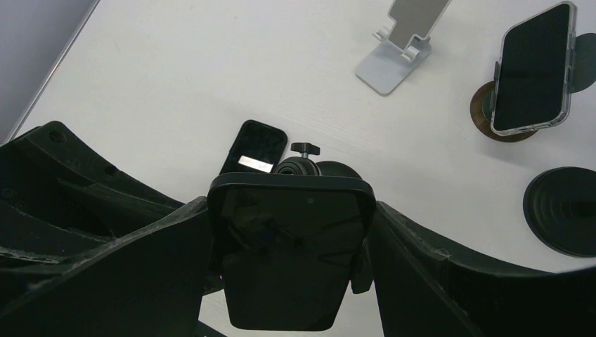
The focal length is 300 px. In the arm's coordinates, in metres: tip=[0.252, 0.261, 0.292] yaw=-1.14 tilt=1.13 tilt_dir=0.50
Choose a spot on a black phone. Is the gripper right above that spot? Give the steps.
Black phone: at (290, 220)
Going straight down, the gripper lands at: (290, 204)
Offset right in the picture ≈ 0.003 m
Offset up in the picture ≈ -0.009 m
Picture right, in the arm's axes = (cos(yaw), sin(yaw)) = (cos(-1.14), sin(-1.14)) = (0.418, -0.909)
Picture up, in the arm's axes = (-sin(yaw), cos(yaw)) = (0.909, 0.418)
Move = offset right · picture right + offset up · picture up = 0.003 · (0.418, -0.909) + (-0.009) · (0.909, 0.418) = (-0.007, -0.006) m
Goal = tip + move = (0.252, 0.261) + (-0.007, -0.006) = (0.245, 0.255) m
Distance to move = √((-0.007)² + (-0.006)²) = 0.009 m
Lined up (within 0.02 m)? 0.009 < 0.02, so yes
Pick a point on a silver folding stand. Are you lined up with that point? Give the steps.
Silver folding stand: at (384, 69)
Going straight down, the gripper lands at: (290, 204)
Offset right in the picture ≈ 0.094 m
Offset up in the picture ≈ 0.238 m
Picture right, in the arm's axes = (cos(yaw), sin(yaw)) = (cos(-1.14), sin(-1.14)) = (0.418, -0.909)
Picture up, in the arm's axes = (-sin(yaw), cos(yaw)) = (0.909, 0.418)
Move = offset right · picture right + offset up · picture up = 0.094 · (0.418, -0.909) + 0.238 · (0.909, 0.418) = (0.256, 0.014) m
Goal = tip + move = (0.252, 0.261) + (0.256, 0.014) = (0.508, 0.275) m
Distance to move = √(0.256² + 0.014²) = 0.256 m
Lined up (within 0.02 m)? 0.256 ≥ 0.02, so no
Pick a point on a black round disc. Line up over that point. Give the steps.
Black round disc: at (559, 198)
Going straight down, the gripper lands at: (290, 204)
Offset right in the picture ≈ 0.295 m
Offset up in the picture ≈ 0.036 m
Picture right, in the arm's axes = (cos(yaw), sin(yaw)) = (cos(-1.14), sin(-1.14)) = (0.418, -0.909)
Picture up, in the arm's axes = (-sin(yaw), cos(yaw)) = (0.909, 0.418)
Move = offset right · picture right + offset up · picture up = 0.295 · (0.418, -0.909) + 0.036 · (0.909, 0.418) = (0.156, -0.253) m
Goal = tip + move = (0.252, 0.261) + (0.156, -0.253) = (0.408, 0.008) m
Distance to move = √(0.156² + (-0.253)²) = 0.297 m
Lined up before the move (within 0.02 m)? 0.297 ≥ 0.02, so no
